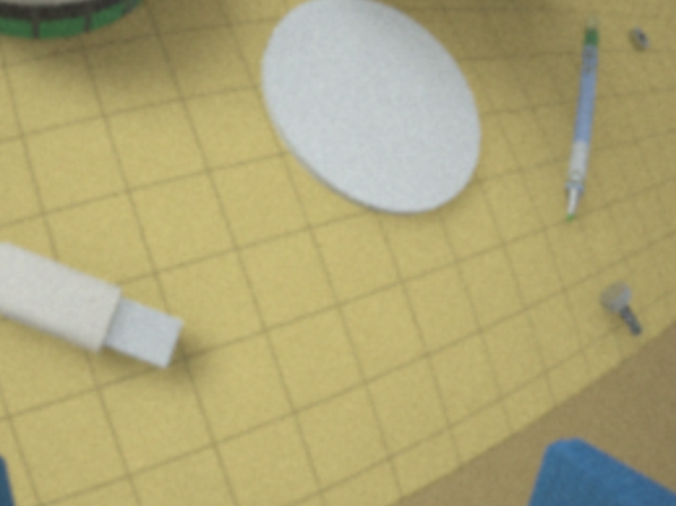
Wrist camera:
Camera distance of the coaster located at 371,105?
Depth: 209mm.
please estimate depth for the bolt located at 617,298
That's 234mm.
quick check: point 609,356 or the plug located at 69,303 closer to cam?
Looks like the plug located at 69,303.
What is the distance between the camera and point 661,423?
I'd estimate 1366mm.
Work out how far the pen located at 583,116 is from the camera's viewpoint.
I'd say 263mm.
